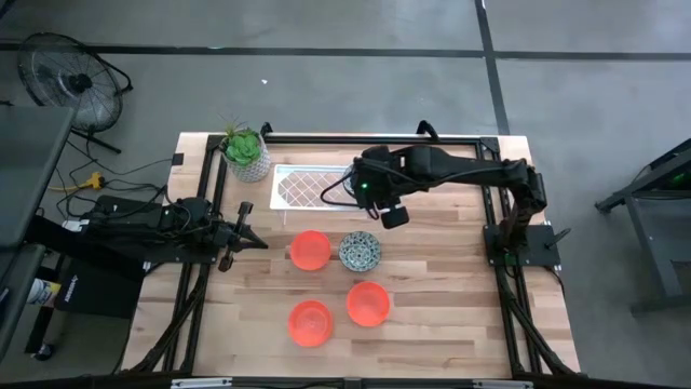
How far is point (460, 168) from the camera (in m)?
0.630
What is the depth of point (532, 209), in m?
0.686
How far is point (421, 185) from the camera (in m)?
0.620
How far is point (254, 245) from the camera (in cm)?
87.3
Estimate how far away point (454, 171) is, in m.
0.625
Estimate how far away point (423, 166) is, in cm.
61.3
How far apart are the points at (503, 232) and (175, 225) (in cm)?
82.9
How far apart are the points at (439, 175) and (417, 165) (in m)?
0.044
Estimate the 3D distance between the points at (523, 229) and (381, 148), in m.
0.413
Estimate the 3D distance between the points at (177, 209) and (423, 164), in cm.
55.6
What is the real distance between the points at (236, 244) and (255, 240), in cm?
4.5
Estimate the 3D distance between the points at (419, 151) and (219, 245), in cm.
50.3
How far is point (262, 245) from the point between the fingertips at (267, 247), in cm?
1.4
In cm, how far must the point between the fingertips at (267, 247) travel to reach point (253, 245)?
3.6
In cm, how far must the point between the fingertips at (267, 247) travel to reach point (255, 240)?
3.7
